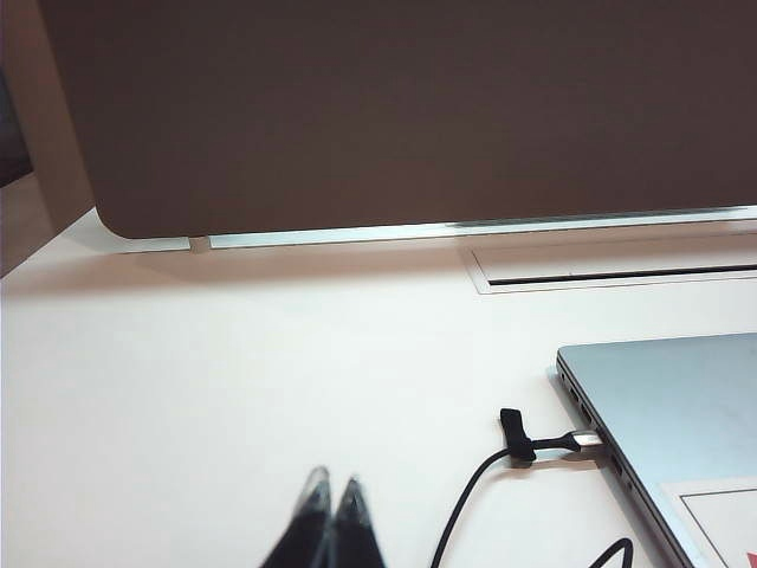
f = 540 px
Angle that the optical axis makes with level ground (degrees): 26
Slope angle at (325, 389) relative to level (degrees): 0
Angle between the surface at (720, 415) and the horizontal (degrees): 1
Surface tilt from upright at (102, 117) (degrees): 6
